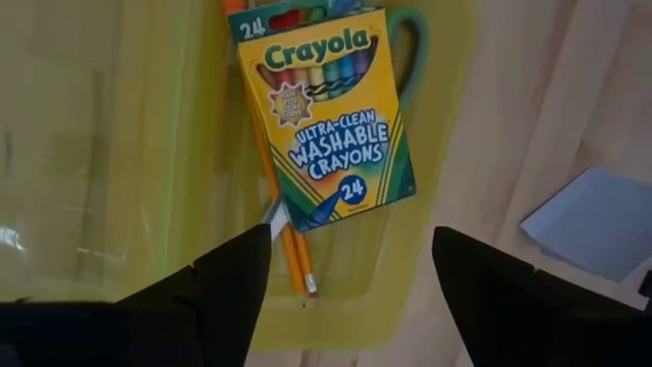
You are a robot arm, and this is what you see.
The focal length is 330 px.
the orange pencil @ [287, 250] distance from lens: 0.211 m.
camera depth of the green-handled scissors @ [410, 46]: 0.202 m.
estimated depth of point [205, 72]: 0.180 m.
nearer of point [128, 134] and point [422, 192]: Point [128, 134].
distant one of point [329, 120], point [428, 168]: Point [428, 168].
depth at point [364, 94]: 0.167 m.
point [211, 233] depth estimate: 0.201 m.
